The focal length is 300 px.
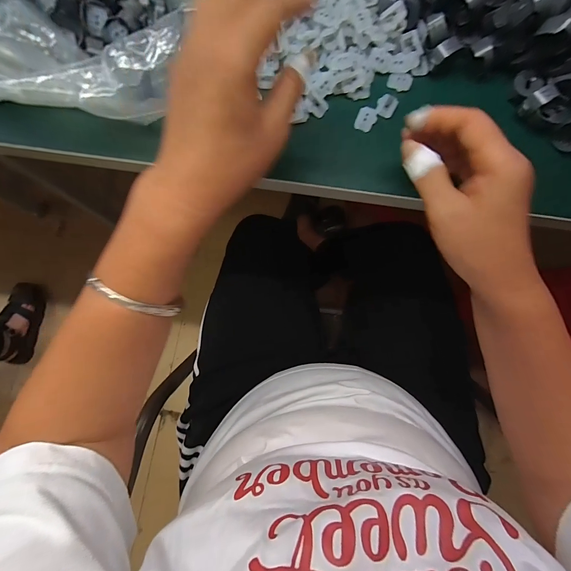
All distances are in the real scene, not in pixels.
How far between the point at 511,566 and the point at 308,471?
0.449ft

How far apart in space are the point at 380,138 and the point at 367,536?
320 millimetres

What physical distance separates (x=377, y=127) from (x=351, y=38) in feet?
0.300

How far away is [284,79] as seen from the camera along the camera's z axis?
18.5 cm

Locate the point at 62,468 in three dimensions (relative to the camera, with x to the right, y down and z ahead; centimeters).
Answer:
(-14.0, 11.5, 18.8)

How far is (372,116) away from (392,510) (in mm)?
326

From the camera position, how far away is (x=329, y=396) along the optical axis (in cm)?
37.0

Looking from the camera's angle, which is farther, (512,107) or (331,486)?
(512,107)

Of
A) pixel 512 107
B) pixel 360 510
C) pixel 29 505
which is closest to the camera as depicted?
pixel 29 505

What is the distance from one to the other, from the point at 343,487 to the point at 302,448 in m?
0.076

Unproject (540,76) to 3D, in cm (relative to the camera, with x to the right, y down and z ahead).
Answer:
(23.7, -19.4, 27.8)

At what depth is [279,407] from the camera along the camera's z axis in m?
0.375

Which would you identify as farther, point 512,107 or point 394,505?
point 512,107

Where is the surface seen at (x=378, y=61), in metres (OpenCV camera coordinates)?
(0.090, -0.217, 0.291)

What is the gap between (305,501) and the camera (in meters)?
0.217

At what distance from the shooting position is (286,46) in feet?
0.963

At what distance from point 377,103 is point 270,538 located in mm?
359

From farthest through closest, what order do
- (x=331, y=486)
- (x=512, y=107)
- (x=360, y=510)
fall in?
(x=512, y=107), (x=331, y=486), (x=360, y=510)

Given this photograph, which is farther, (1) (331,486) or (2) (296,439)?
(2) (296,439)

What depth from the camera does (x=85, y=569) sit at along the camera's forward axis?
0.527 ft

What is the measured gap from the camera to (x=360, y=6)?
284mm

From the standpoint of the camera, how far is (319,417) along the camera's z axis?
0.340 metres

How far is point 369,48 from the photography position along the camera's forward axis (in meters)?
0.293
